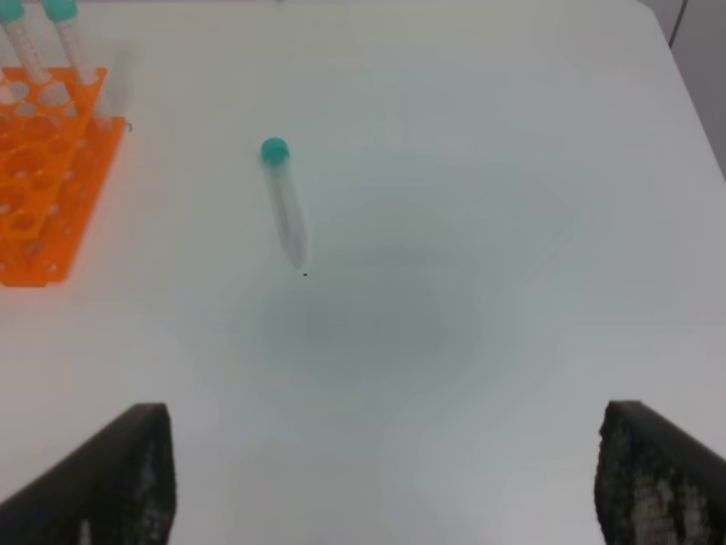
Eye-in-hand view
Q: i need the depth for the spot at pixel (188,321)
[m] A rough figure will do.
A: 0.45 metres.
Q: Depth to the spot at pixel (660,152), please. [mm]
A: 551 millimetres.
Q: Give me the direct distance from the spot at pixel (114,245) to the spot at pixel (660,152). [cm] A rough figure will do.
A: 42 centimetres.
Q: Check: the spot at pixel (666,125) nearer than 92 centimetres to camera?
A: Yep.
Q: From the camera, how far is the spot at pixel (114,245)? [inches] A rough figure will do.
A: 19 inches.
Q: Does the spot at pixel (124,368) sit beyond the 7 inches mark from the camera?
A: Yep.
